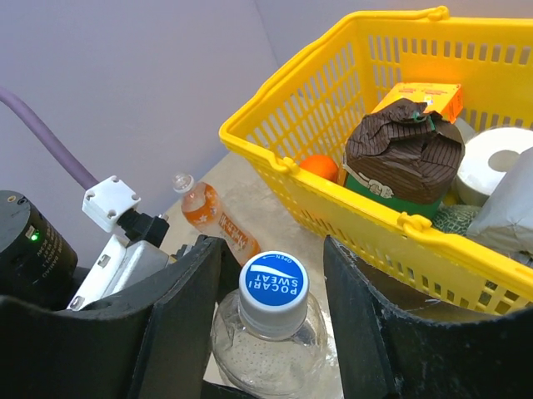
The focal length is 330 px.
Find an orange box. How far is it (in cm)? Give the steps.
Location: (443, 99)
Edges: (387, 94), (462, 104)
Apparent span = √((462 - 387)² + (104 - 94)²) = 76 px
Physical span ≈ 11.0 cm
Depth = focal length × physical span / apparent span = 330 × 11.0 / 76 = 47.8 cm
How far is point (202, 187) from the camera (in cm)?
48.3
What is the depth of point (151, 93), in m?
0.67
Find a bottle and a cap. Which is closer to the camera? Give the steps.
Bottle: at (204, 211), depth ≈ 47.1 cm
Cap: at (272, 278), depth ≈ 13.5 cm
Comparison: 13.5 < 47.1
Closer to the camera: cap
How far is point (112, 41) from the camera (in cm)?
59.2
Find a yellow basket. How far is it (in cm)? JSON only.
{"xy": [308, 108], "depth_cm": 52.8}
